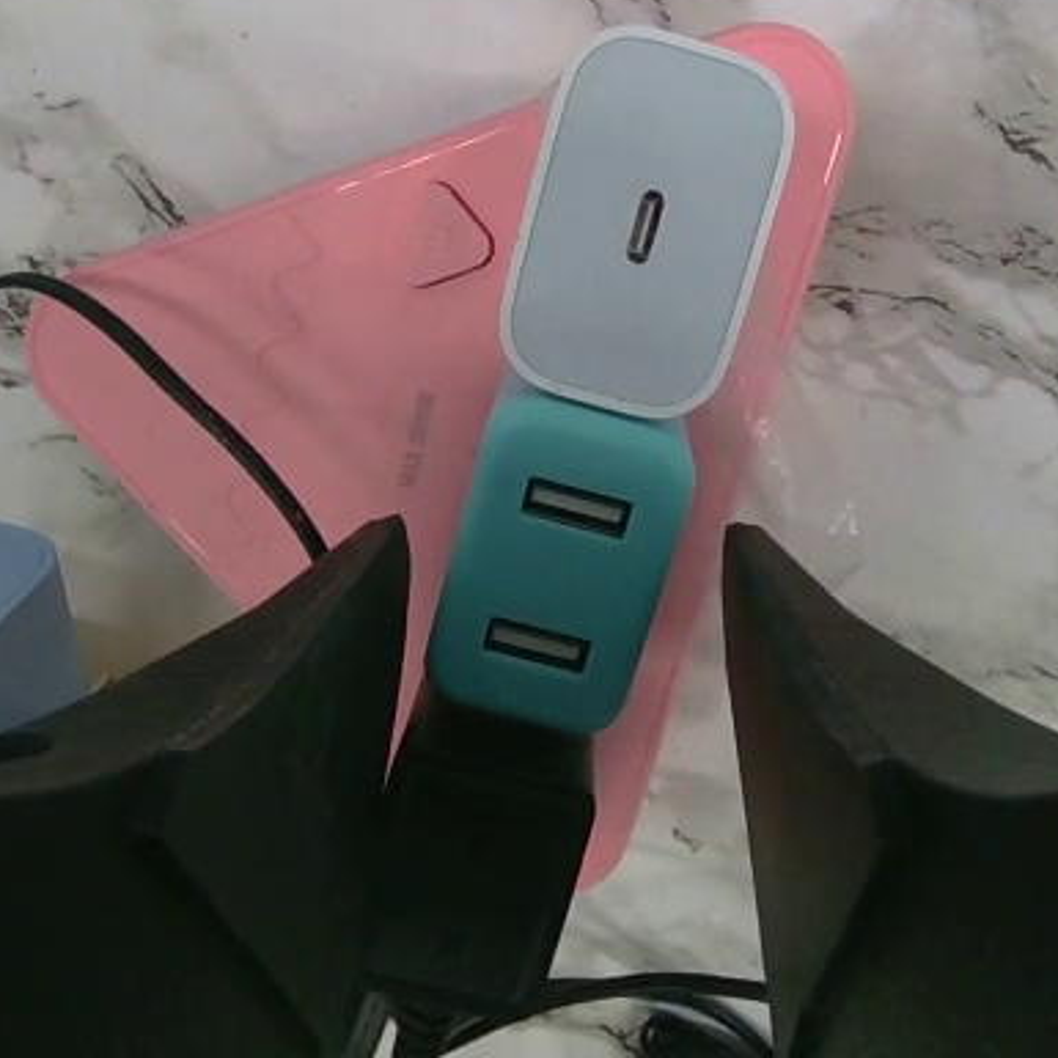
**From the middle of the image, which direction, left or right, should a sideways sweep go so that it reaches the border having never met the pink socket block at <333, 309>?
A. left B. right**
B

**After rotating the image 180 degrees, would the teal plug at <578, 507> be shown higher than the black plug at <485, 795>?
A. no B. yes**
A

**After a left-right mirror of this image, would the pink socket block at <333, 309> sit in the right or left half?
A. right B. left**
A

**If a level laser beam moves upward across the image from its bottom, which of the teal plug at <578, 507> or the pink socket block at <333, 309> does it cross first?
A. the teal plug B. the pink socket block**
A

